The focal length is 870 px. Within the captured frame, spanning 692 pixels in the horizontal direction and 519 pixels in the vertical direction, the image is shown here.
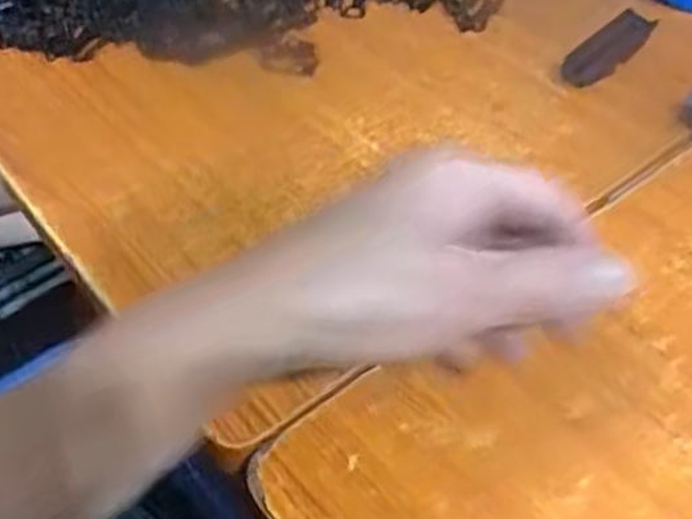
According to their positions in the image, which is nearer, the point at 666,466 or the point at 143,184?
the point at 666,466

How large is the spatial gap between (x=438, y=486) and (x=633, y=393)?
0.10m

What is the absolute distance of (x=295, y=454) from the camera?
0.37 meters

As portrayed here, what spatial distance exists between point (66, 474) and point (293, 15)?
0.39m

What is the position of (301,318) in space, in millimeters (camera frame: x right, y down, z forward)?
(-14, 19, 275)

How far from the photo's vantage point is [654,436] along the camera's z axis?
1.204ft

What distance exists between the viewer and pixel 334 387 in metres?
0.39

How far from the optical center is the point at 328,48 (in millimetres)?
565

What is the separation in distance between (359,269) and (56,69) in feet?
1.28

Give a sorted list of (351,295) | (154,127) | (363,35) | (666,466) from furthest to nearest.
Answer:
(363,35), (154,127), (666,466), (351,295)

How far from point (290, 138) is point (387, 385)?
172 millimetres

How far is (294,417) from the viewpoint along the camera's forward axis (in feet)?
1.25

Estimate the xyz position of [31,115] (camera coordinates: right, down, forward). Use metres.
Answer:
(-0.203, -0.093, 0.560)

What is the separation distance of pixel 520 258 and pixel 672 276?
0.17 metres

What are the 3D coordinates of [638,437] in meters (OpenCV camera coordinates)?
(0.122, 0.074, 0.367)

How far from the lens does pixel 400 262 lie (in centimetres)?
27.9

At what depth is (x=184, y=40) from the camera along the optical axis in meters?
0.59

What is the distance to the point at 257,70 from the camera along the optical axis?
0.55 meters

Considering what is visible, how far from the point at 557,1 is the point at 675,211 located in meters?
0.20

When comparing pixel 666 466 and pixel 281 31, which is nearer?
pixel 666 466

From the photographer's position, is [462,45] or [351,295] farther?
[462,45]

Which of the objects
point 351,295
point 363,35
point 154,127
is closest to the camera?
point 351,295

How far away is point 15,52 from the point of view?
0.59 m
